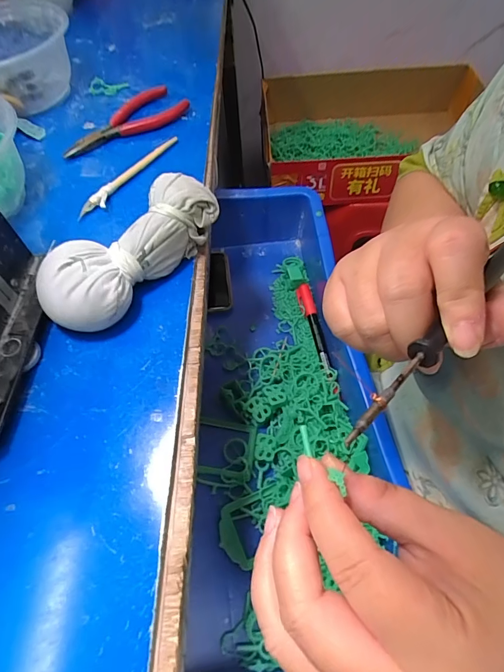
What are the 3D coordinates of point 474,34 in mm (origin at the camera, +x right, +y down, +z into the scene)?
(446, -605, 797)

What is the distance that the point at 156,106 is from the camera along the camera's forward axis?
0.394m

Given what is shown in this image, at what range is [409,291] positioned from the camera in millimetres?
157

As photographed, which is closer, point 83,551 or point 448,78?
point 83,551

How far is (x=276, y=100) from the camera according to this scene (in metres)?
0.767

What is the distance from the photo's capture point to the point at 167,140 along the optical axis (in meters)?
0.366

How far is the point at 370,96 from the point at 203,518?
84.1 cm

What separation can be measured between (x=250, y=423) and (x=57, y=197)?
0.862 feet

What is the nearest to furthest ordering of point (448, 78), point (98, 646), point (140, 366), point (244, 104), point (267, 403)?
point (98, 646) < point (140, 366) < point (267, 403) < point (448, 78) < point (244, 104)

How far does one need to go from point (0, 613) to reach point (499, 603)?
0.694 feet

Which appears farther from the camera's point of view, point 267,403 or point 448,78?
point 448,78

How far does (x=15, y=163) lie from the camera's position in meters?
0.315

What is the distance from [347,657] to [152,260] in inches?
8.96

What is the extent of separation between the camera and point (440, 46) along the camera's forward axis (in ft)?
2.667

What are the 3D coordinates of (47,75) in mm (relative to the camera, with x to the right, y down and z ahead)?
(-206, -263, 400)

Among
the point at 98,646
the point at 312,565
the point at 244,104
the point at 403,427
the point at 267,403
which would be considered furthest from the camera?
the point at 244,104

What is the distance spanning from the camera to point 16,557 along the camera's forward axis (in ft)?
0.655

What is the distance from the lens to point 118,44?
0.468 m

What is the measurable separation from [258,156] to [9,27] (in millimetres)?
818

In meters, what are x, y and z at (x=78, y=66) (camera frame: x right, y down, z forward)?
(-0.199, -0.310, 0.456)

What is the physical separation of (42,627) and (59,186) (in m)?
0.318

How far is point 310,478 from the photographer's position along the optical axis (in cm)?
15.1
